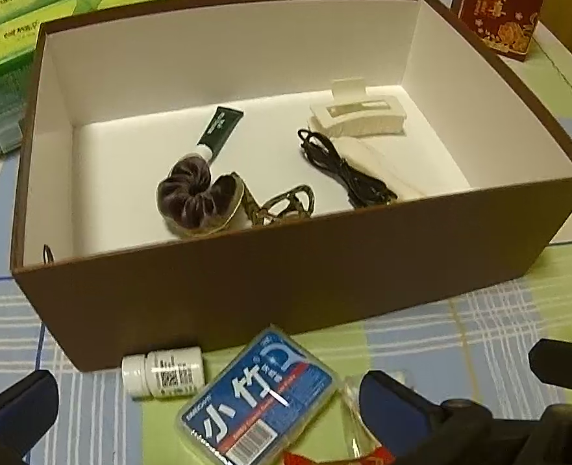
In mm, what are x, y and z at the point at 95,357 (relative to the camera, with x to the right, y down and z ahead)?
(-111, 74, 264)

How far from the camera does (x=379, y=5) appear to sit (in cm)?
40.4

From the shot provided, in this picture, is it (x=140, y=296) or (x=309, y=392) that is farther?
(x=309, y=392)

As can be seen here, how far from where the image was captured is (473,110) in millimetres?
382

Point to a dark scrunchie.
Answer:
(187, 195)

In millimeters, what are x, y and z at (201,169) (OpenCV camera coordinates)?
(-60, -46, 346)

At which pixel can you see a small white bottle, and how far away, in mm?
(161,374), 259 mm

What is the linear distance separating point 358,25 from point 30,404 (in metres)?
0.41

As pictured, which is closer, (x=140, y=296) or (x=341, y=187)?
(x=140, y=296)

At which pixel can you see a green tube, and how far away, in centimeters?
(220, 129), 41.3 centimeters

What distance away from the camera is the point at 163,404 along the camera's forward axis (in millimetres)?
271

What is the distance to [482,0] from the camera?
514 millimetres

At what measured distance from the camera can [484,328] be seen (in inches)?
12.74

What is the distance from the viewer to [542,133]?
1.007 feet

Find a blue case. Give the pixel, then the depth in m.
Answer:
[259, 406], 0.248 m

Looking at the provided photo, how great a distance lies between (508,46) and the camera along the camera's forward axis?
0.55m

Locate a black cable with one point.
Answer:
(343, 169)

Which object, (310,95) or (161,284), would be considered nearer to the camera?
(161,284)

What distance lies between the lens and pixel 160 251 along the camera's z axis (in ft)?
0.67

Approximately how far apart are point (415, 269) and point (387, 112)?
184 millimetres

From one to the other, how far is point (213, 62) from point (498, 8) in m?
0.37

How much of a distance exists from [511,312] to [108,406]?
291 millimetres

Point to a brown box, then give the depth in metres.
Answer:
(304, 286), 0.261 metres
